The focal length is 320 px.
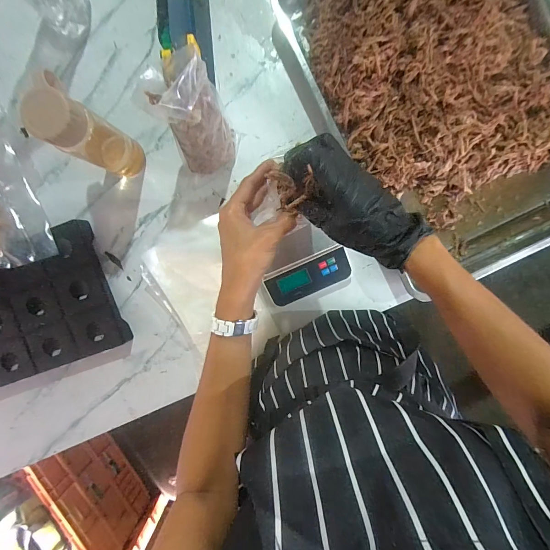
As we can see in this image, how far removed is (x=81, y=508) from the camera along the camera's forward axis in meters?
1.121

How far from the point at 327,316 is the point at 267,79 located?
0.433 m

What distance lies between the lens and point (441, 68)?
51.4cm

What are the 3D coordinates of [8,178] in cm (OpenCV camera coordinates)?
(-46.0, -16.6, 54.5)

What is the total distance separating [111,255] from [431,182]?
0.602 m

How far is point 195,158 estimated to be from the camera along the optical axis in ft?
1.741

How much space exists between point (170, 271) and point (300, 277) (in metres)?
0.244

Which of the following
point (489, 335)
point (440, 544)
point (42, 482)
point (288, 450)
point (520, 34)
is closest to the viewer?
point (440, 544)

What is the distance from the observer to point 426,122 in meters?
0.517

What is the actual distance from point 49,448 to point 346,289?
677mm

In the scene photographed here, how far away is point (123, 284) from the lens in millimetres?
617

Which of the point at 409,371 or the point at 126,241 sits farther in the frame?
the point at 126,241

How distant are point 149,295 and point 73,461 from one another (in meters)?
0.959

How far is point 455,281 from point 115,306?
574 millimetres

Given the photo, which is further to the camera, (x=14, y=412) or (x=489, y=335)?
(x=14, y=412)

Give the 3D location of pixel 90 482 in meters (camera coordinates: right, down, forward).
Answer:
(-0.691, 0.775, 1.178)

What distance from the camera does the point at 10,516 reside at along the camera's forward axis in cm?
100.4

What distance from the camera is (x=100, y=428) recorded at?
24.83 inches

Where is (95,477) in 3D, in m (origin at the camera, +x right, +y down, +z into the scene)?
(-0.685, 0.770, 1.201)

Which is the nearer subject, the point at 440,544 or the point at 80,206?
the point at 440,544

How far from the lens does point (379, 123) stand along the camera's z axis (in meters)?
0.531

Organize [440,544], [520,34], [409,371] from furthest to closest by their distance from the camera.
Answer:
1. [520,34]
2. [409,371]
3. [440,544]

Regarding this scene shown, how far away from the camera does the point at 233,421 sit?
1.045 feet
